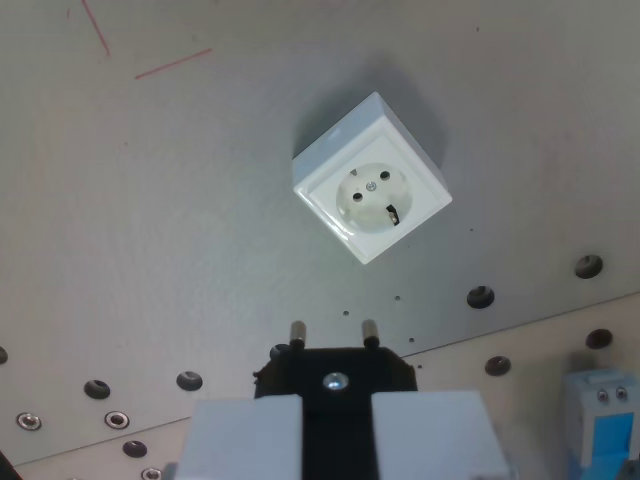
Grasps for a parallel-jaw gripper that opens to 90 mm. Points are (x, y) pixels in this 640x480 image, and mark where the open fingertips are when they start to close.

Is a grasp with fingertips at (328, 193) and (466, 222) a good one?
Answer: No

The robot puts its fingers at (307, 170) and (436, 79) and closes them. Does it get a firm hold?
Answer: No

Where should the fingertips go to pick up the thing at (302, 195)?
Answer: [[311, 221], [429, 130]]

